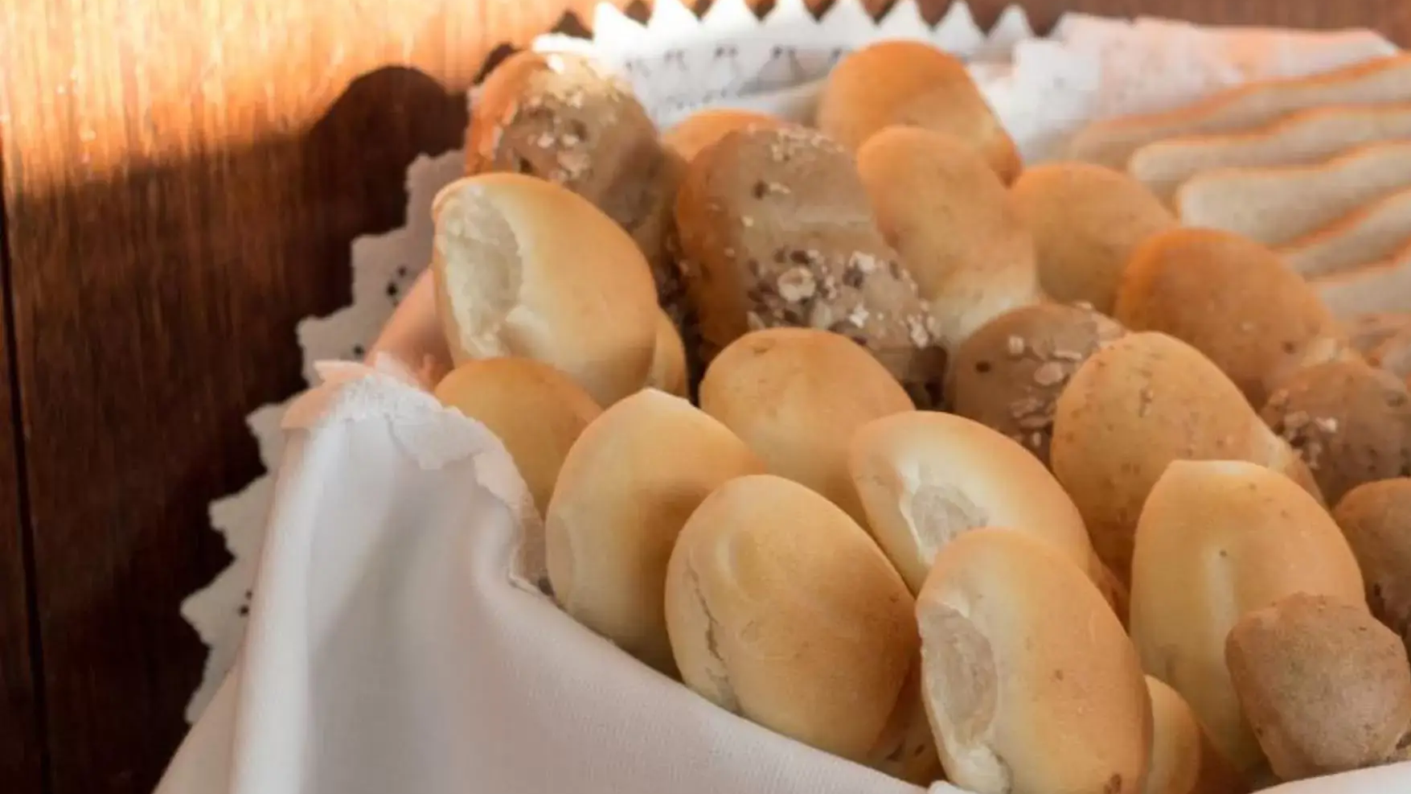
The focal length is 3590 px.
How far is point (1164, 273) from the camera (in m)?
1.171
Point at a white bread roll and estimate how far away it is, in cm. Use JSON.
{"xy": [1226, 579], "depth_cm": 96.8}
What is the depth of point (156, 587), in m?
1.224
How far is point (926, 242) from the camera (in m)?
1.146
